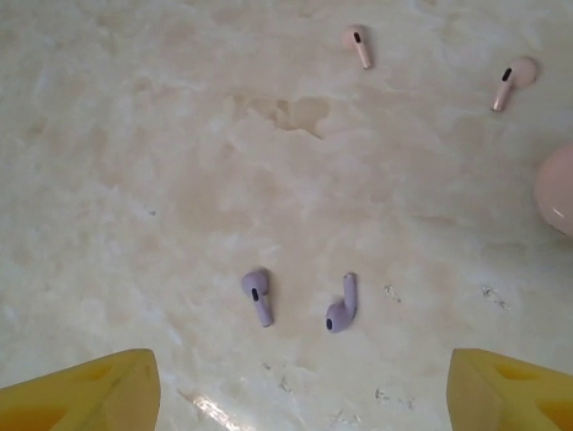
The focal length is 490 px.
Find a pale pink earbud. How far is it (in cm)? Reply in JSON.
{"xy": [523, 70], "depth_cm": 26.6}
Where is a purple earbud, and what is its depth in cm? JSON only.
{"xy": [339, 317], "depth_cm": 26.3}
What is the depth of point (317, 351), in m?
0.27
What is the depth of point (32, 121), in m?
0.43
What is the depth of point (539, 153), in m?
0.26
